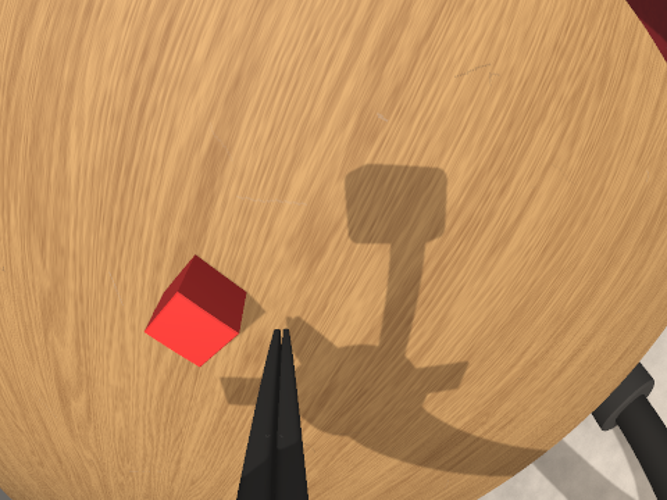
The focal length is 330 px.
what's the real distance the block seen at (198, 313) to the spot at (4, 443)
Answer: 17.4 inches
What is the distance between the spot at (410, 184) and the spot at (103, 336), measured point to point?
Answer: 6.7 inches
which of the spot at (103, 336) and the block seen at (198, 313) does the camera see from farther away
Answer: The spot at (103, 336)
